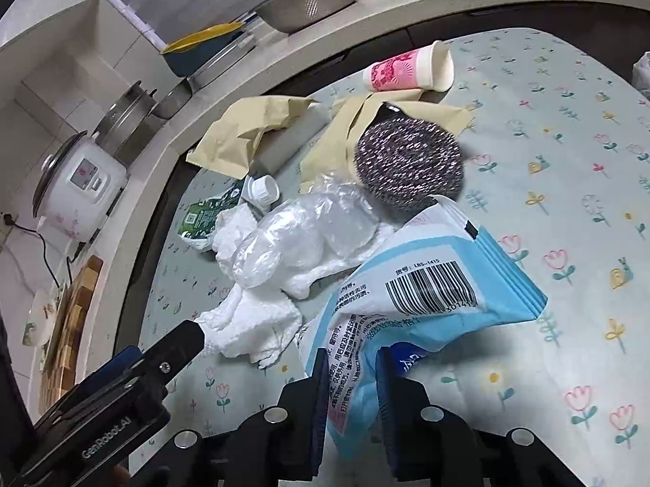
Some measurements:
| the barcode at (438, 288) - width (centimetres) | 1.7 |
| measured depth of the barcode at (438, 288) (centimetres) | 9.8 |
